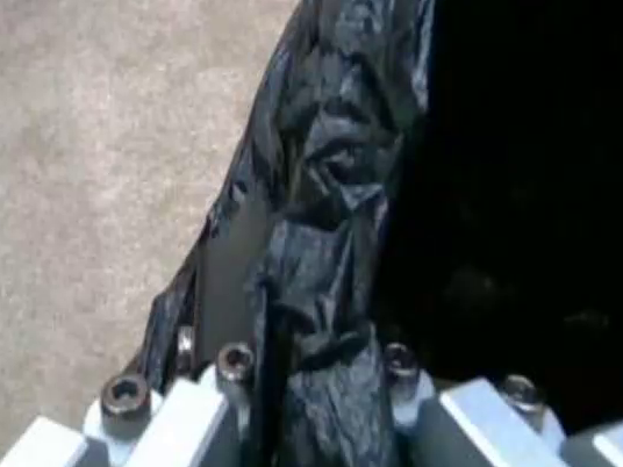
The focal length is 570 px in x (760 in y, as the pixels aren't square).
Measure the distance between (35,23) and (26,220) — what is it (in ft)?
0.94

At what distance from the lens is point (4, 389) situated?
38.2 centimetres

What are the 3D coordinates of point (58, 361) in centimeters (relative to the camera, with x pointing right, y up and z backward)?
(-18.8, -7.2, -39.9)

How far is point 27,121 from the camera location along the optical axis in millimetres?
563

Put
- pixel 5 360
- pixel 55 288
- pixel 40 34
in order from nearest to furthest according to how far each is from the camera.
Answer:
pixel 5 360
pixel 55 288
pixel 40 34

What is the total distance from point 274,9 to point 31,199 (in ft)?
1.17

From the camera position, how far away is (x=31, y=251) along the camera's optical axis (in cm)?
46.0

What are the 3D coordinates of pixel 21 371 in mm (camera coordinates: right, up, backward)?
(-214, -76, -392)

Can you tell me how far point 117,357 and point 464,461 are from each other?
0.36 m

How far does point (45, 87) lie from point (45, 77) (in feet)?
0.06

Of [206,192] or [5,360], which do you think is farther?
[206,192]

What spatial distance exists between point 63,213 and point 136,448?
0.46m

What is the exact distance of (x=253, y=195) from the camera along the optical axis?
12.9 centimetres

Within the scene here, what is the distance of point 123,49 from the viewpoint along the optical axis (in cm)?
64.8

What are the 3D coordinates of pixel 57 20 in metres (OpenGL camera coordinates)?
(-0.323, 0.205, -0.680)

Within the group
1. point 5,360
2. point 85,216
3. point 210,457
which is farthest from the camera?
point 85,216

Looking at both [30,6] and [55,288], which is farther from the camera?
[30,6]

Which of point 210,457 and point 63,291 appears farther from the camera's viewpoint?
point 63,291

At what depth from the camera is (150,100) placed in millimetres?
592

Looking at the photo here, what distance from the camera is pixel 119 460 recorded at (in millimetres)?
84

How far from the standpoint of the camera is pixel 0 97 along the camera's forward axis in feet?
1.92

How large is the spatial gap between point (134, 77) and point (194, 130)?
0.11m

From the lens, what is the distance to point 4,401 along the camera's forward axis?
0.38 meters
